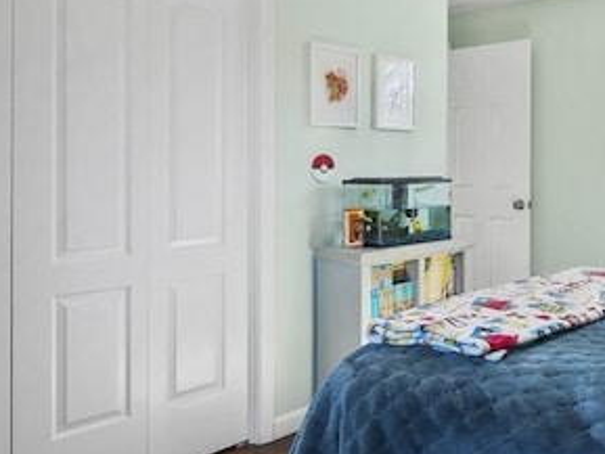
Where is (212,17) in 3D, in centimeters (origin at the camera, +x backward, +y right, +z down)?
(-285, -34, -84)

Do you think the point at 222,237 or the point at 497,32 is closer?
the point at 222,237

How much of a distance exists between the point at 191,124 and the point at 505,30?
8.58 feet

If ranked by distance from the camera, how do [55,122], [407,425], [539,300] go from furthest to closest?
[55,122], [539,300], [407,425]

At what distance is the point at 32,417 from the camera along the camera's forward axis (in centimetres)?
250

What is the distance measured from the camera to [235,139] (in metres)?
2.94

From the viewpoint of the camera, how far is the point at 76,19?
2.52 m

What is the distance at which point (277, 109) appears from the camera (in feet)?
9.83

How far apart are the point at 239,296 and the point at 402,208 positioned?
0.85 metres

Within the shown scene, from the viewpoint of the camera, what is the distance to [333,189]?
10.6 feet

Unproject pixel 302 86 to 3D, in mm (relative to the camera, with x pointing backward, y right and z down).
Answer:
(-3081, 13, -621)

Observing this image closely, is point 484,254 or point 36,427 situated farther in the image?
point 484,254

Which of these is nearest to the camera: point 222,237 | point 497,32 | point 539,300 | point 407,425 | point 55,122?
point 407,425

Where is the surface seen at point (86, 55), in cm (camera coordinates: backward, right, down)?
(-255, -72, -60)

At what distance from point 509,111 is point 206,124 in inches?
89.9

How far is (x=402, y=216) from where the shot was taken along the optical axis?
3.25 meters

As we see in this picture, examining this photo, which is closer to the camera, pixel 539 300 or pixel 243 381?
pixel 539 300

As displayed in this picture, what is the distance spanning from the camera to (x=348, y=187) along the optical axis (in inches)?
128

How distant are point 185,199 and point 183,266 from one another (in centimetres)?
26

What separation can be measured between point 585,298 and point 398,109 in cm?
189

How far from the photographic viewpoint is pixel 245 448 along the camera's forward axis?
303 centimetres

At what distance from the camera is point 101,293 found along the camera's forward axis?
8.67ft

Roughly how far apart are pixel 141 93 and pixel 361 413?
67.5 inches
